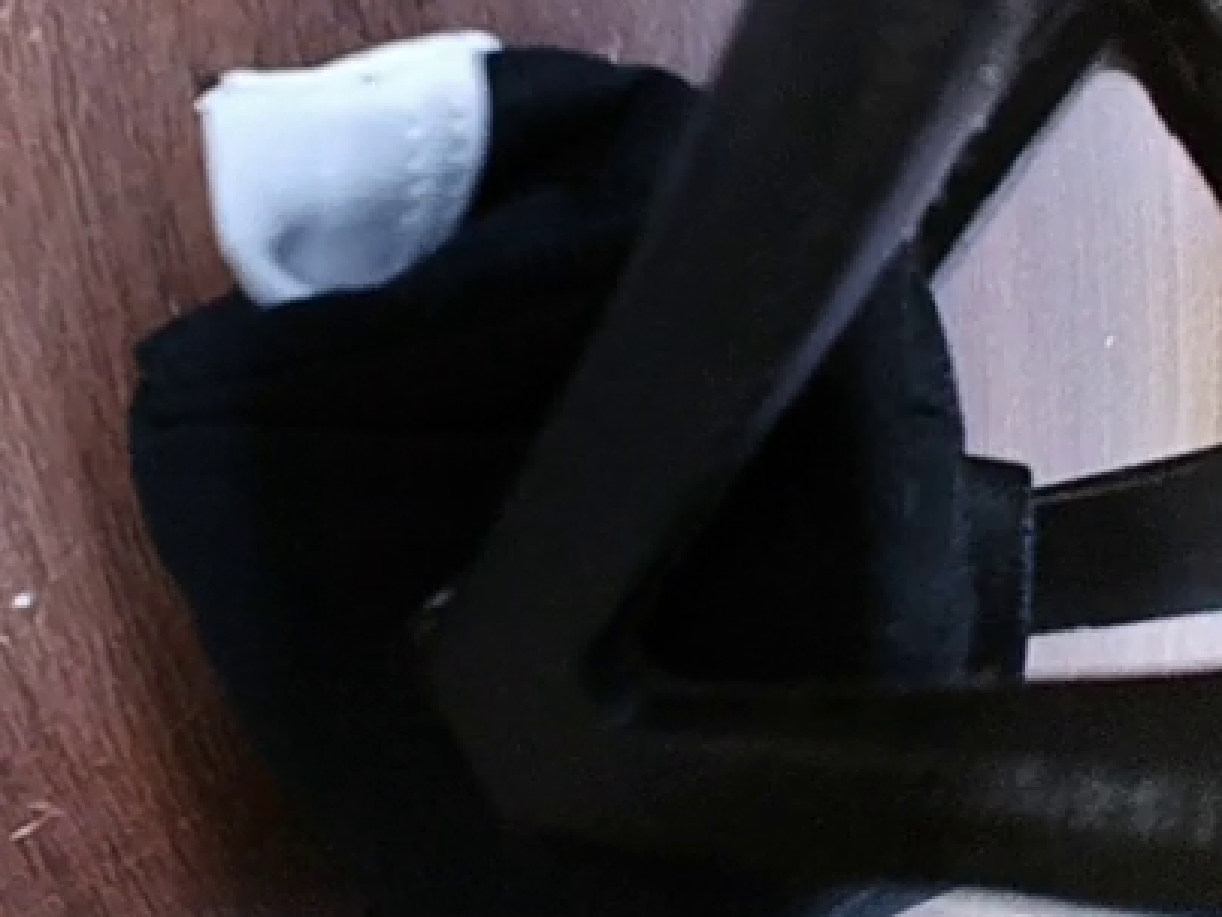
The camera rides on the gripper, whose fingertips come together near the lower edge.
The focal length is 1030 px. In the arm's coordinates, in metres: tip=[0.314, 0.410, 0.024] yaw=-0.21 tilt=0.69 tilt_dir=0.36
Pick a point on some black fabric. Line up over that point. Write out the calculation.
Black fabric: pixel (328, 446)
Going straight down, the gripper lands at: (494, 831)
Gap right in the image ~ -0.021 m
Gap up in the image ~ 0.046 m
Image right, in the arm's axes = (cos(yaw), sin(yaw)) = (cos(-0.21), sin(-0.21)) = (0.978, -0.208)
Image up, in the arm's axes = (-sin(yaw), cos(yaw)) = (0.208, 0.978)
Move = gap right * image right + gap up * image up = -0.021 * (0.978, -0.208) + 0.046 * (0.208, 0.978) = (-0.011, 0.049) m
New position = tip + move = (0.314, 0.410) + (-0.011, 0.049) = (0.303, 0.459) m
Distance to move = sqrt((-0.011)**2 + 0.049**2) = 0.050 m
Lined up before the move (within 0.02 m)? 0.050 >= 0.02, so no
